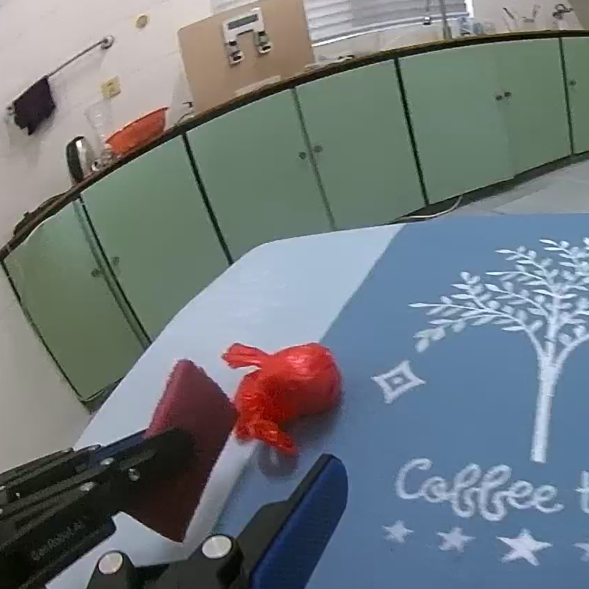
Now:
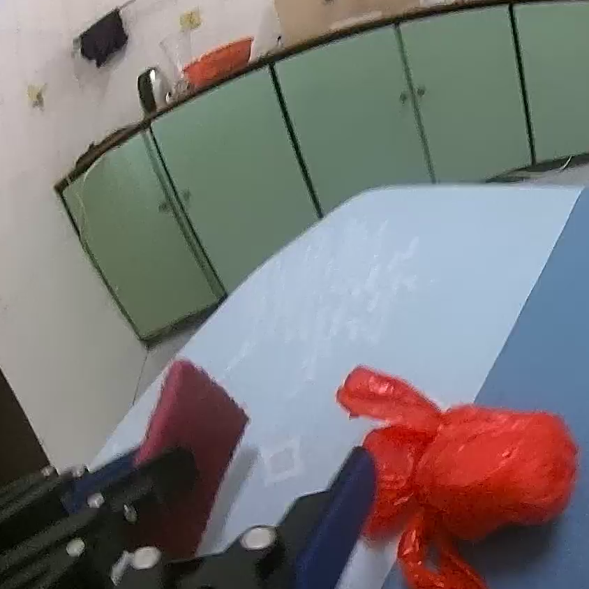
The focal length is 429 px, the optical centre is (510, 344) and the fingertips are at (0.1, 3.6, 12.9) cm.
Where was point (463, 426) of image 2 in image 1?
[274, 352]
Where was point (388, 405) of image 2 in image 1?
[248, 359]
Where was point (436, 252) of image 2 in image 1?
[297, 280]
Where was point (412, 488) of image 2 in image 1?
[256, 396]
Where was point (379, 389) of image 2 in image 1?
[244, 352]
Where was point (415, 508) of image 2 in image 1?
[259, 411]
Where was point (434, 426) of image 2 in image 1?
[266, 360]
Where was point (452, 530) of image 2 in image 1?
[275, 415]
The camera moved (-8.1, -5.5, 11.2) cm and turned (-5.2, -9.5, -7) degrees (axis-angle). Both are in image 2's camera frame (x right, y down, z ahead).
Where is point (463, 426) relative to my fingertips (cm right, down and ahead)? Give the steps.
In image 1: (274, 352)
Lens distortion: large, but it mostly cancels out here
Without the rotation = (274, 352) rotated by (5.2, 9.5, 7) degrees = (362, 291)
Shift in y = 291 - 426 = -135 px
Pixels from centre = 291 - 344 = -53 px
Depth = (focal length × move down - pixels from centre × move ahead) / shift = (429 × (-5.5) - (-53) × 11.2) / (-135) = (-2359.5 - (-593.6)) / (-135) = -1765.9 / (-135) = 13.1 cm
Right of the camera = (x - centre x) × depth / focal length = (463 - 510) × 13.1 / 429 = -1.4 cm
Down from the camera = (y - centre y) × depth / focal length = (426 - 344) × 13.1 / 429 = 2.5 cm
Offset = (right, down, depth) - fingertips = (-1.4, 2.5, 13.1) - (0.1, 3.6, 12.9) = (-1.5, -1.1, 0.2) cm
Between the fingers? maybe
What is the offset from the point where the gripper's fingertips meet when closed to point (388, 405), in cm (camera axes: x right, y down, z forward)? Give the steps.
In image 1: (248, 359)
Lens distortion: too large to triangulate
Estimated depth ≈ 15.0 cm
Right of the camera ≈ -4.4 cm
Down from the camera ≈ 2.2 cm
Offset = (right, down, depth) - fingertips = (-4.4, 2.2, 15.0) - (0.1, 3.6, 12.9) = (-4.5, -1.4, 2.1) cm
Between the fingers? no
